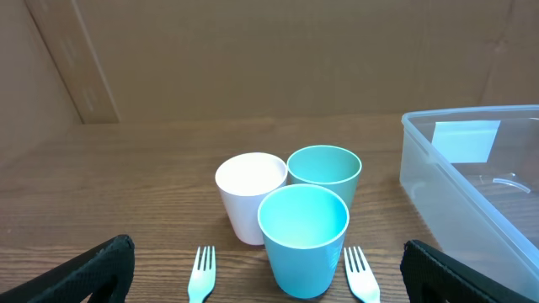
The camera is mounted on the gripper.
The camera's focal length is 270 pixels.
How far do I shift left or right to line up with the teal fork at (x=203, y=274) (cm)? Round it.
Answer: 7cm left
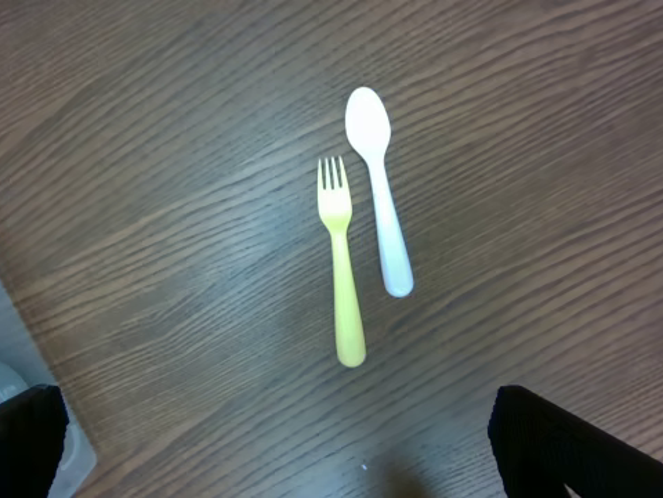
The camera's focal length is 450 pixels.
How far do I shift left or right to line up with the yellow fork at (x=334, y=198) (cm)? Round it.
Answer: 5cm right
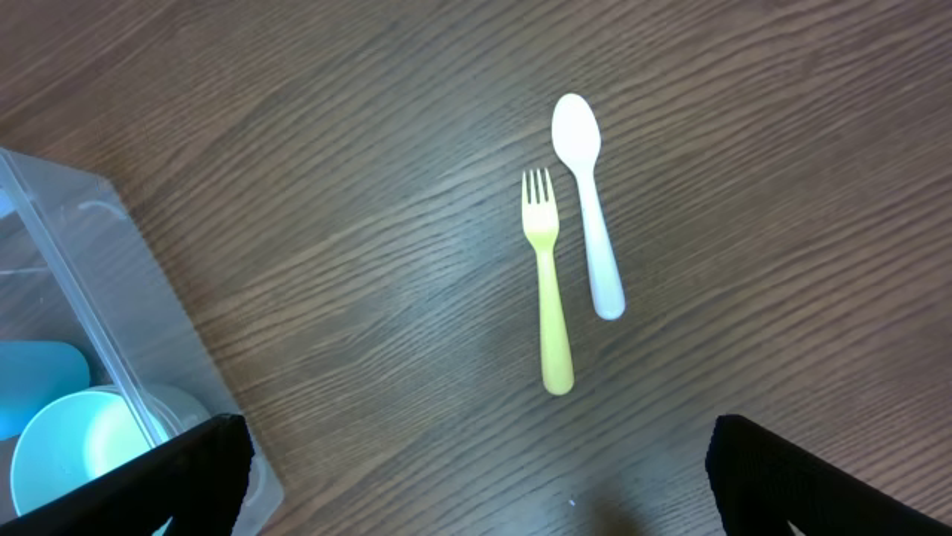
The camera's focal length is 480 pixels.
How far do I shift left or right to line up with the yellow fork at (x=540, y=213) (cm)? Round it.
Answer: 5cm right
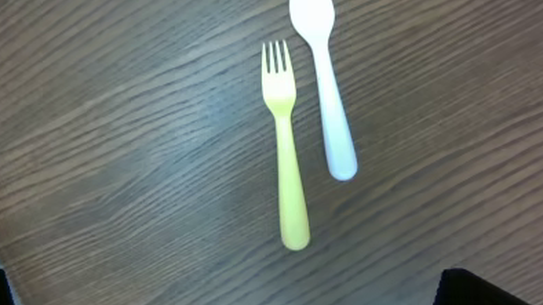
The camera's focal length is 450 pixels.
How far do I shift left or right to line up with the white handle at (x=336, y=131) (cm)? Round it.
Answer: 9cm right
